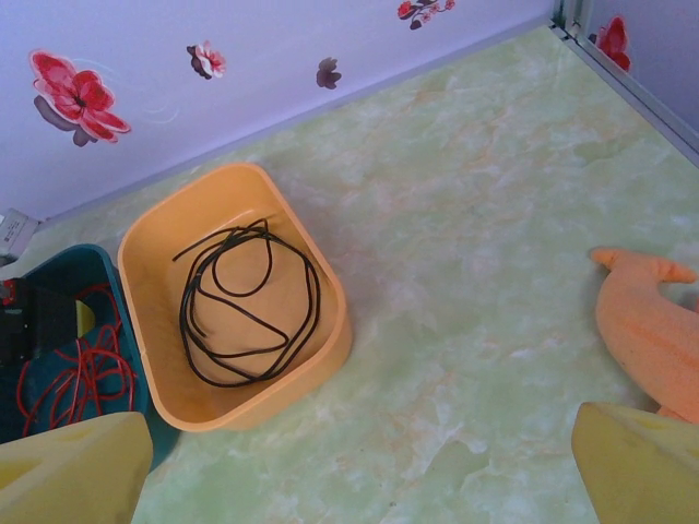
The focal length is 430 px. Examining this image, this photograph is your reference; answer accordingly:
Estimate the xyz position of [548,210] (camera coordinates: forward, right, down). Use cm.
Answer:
(38.0, 17.6, -4.7)

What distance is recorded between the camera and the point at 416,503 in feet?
0.957

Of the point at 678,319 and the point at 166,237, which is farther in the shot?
the point at 166,237

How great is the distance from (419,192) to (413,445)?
0.782 ft

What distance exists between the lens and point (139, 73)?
481mm

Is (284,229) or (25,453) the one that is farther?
(284,229)

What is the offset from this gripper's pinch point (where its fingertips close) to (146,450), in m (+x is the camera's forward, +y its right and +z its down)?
(0.001, -0.048, 0.005)

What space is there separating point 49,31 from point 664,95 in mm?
650

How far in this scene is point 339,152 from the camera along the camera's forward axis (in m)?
0.489

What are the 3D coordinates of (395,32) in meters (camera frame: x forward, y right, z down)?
(0.516, 0.053, -0.282)

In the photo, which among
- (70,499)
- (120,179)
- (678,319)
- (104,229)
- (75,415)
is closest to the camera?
(70,499)

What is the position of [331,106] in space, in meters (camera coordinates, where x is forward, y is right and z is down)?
(0.554, -0.027, -0.204)

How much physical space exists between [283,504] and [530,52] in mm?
528

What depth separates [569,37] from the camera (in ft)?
1.670

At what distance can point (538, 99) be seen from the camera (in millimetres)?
451

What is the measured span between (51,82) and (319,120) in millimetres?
300

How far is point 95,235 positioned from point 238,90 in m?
0.256

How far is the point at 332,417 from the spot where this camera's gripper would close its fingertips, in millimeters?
260

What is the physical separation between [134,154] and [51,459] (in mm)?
572

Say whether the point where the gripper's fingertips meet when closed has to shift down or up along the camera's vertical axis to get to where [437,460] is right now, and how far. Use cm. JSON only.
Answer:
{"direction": "down", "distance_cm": 10.4}

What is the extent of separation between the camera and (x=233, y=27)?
0.468 metres

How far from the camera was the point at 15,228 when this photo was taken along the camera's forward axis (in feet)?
1.175

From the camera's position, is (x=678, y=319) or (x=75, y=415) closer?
(x=678, y=319)

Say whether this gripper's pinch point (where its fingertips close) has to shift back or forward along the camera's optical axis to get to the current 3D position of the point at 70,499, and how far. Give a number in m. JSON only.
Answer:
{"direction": "back", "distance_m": 0.023}

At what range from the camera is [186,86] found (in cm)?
50.7

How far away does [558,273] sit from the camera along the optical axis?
13.71 inches

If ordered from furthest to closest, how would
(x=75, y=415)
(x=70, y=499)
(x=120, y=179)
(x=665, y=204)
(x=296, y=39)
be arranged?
(x=120, y=179) → (x=296, y=39) → (x=75, y=415) → (x=665, y=204) → (x=70, y=499)
